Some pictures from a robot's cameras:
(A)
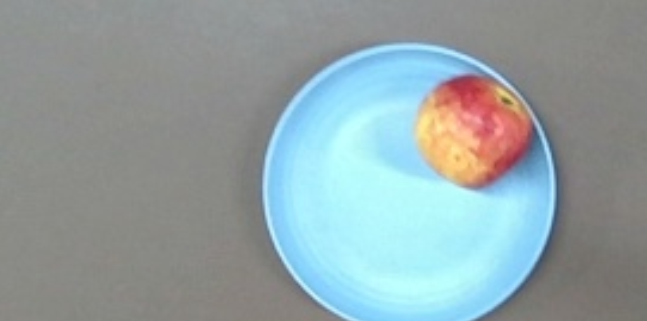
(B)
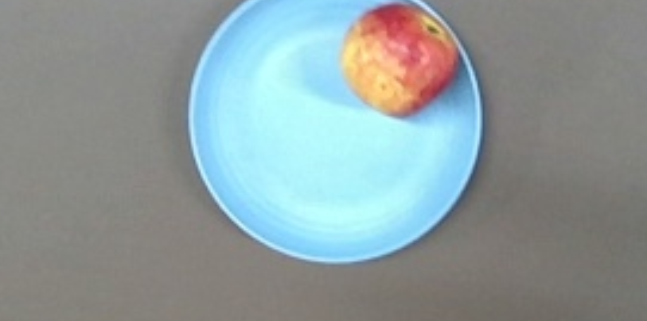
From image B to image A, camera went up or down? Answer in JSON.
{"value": "up"}

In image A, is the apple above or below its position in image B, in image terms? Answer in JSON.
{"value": "below"}

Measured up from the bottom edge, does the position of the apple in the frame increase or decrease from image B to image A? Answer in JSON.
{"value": "decrease"}

